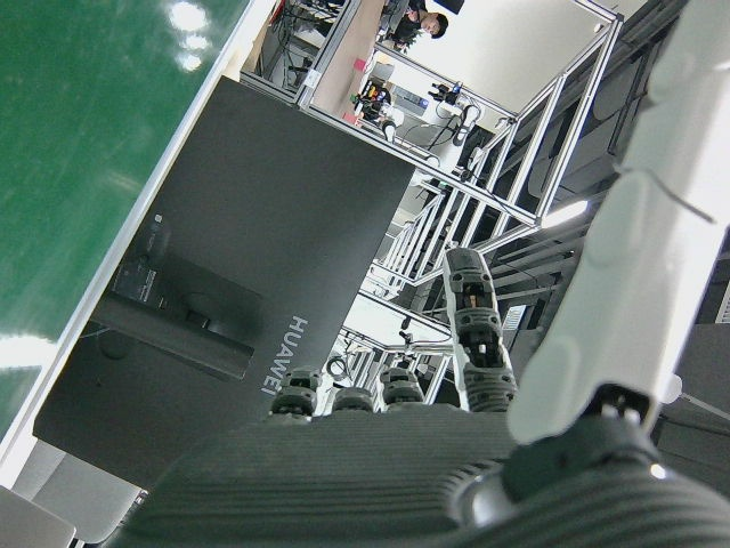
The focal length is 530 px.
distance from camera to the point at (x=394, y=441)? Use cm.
Close to 9.6 centimetres.

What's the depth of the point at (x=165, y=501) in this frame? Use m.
The camera is 0.086 metres from the point at (x=165, y=501).

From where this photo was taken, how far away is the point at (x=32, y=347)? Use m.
Somewhere near 0.199 metres.

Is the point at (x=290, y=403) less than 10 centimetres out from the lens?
no

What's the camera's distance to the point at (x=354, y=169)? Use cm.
The point at (x=354, y=169) sits about 58.9 centimetres away.

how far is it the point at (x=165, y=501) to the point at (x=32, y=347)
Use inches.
~5.8 inches

